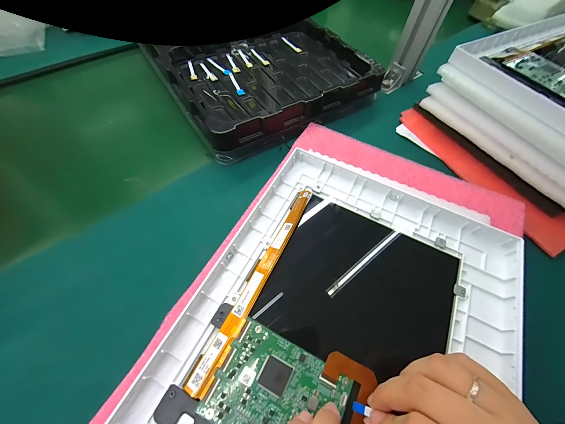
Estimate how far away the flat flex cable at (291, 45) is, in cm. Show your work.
Opposite edges: (281, 37), (301, 52)
Real size ≈ 4.9 cm
Size in the image = √((301 - 281)² + (52 - 37)²) = 25 px
Focal length ≈ 240 px
Distance = focal length × real size / size in the image = 240 × 4.9 / 25 = 47.0 cm
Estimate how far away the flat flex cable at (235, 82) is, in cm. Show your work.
Opposite edges: (230, 71), (242, 95)
Real size ≈ 4.4 cm
Size in the image = √((242 - 230)² + (95 - 71)²) = 27 px
Distance = focal length × real size / size in the image = 240 × 4.4 / 27 = 39.1 cm
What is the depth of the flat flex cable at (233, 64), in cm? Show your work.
Opposite edges: (226, 53), (238, 72)
Real size ≈ 4.0 cm
Size in the image = √((238 - 226)² + (72 - 53)²) = 22 px
Distance = focal length × real size / size in the image = 240 × 4.0 / 22 = 43.6 cm
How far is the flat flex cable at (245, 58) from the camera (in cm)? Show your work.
Opposite edges: (238, 49), (251, 67)
Real size ≈ 4.0 cm
Size in the image = √((251 - 238)² + (67 - 49)²) = 22 px
Distance = focal length × real size / size in the image = 240 × 4.0 / 22 = 43.6 cm
